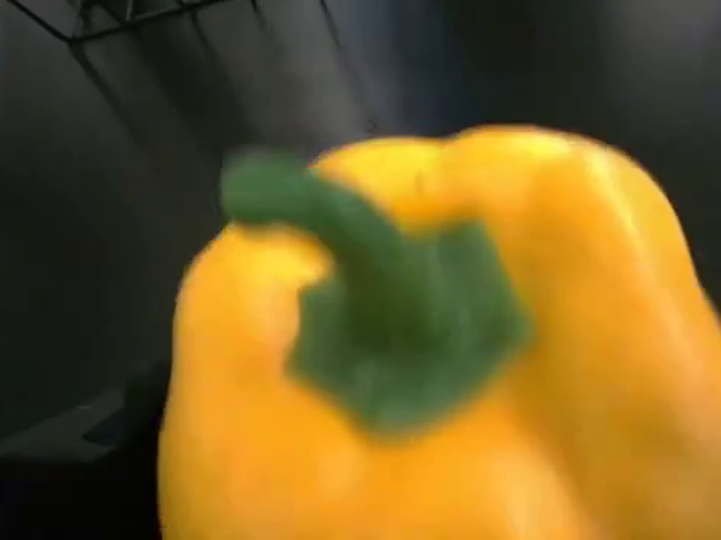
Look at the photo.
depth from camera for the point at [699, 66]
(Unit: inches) 6 in.
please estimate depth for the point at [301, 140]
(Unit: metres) 0.18 m.
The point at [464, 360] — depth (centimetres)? 6 cm.
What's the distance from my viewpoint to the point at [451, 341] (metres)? 0.06 m.
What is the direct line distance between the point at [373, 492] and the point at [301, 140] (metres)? 0.14 m.
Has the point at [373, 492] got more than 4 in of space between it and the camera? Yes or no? No.
